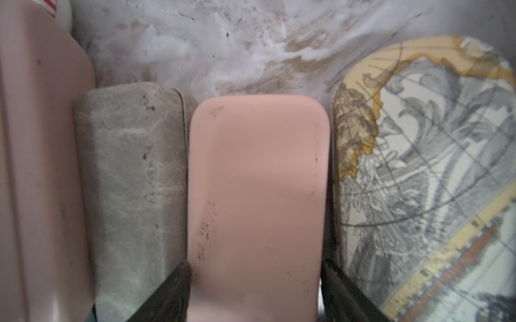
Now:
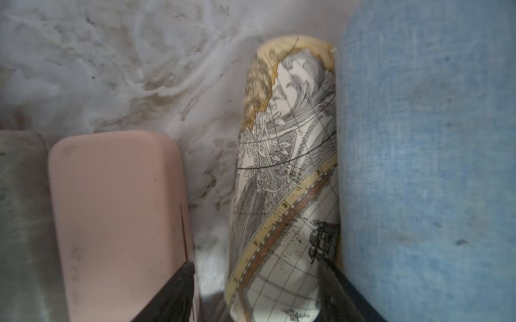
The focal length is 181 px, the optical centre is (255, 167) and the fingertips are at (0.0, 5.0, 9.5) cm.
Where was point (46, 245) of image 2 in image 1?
[176, 216]
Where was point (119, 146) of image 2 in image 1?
[276, 114]
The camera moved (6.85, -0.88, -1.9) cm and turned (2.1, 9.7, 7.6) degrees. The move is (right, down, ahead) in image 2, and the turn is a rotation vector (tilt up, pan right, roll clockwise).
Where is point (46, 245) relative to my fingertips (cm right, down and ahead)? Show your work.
Same point in image 1: (176, 216)
Lens distortion: small
Corrected for the turn = (176, 216) rotated by (-2.1, -9.7, -7.6) degrees = (144, 241)
Shift in x = 144 - 46 = 98 px
Pixels from centre = 144 - 255 = -111 px
Depth = (focal length × move right - pixels from centre × move ahead) / shift = (181 × 6.85 - (-111) × (-1.9)) / 98 = (1239.85 - 210.9) / 98 = 1028.95 / 98 = 10.5 cm
Right of the camera ≈ -12.1 cm
Down from the camera ≈ 4.2 cm
Offset = (right, down, depth) - fingertips = (-12.1, 4.2, 10.5) - (0.0, 5.0, 9.5) = (-12.1, -0.8, 1.0) cm
If I closed now, would that point be between the fingertips? no
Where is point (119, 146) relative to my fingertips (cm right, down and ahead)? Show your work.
Same point in image 1: (276, 114)
Lens distortion: small
Corrected for the turn = (276, 114) rotated by (-2.1, -9.7, -7.6) degrees = (239, 121)
Shift in x = 239 - 119 = 120 px
Pixels from centre = 239 - 255 = -16 px
Depth = (focal length × move right - pixels from centre × move ahead) / shift = (181 × 6.85 - (-16) × (-1.9)) / 120 = (1239.85 - 30.4) / 120 = 1209.45 / 120 = 10.1 cm
Right of the camera = (x - centre x) × depth / focal length = (119 - 255) × 10.1 / 181 = -7.6 cm
Down from the camera = (y - centre y) × depth / focal length = (146 - 167) × 10.1 / 181 = -1.2 cm
Offset = (right, down, depth) - fingertips = (-7.6, -1.2, 10.1) - (0.0, 5.0, 9.5) = (-7.6, -6.2, 0.6) cm
If I closed now, would that point be between the fingertips? no
